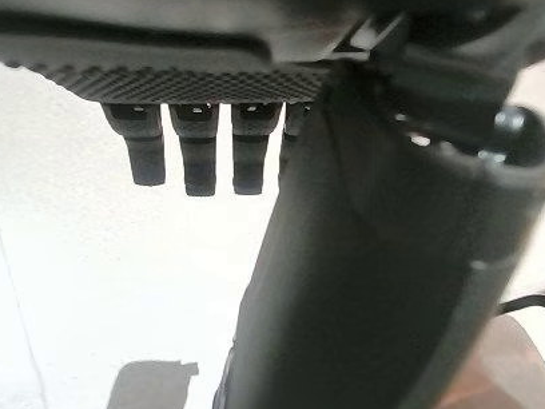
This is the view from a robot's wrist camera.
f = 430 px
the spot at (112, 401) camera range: 556 millimeters
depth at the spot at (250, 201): 789 millimeters
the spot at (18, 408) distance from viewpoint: 515 millimeters
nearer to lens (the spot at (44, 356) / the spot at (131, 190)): the spot at (44, 356)
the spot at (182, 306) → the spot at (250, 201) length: 230 millimeters
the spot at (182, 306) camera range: 655 millimeters
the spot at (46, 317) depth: 587 millimeters
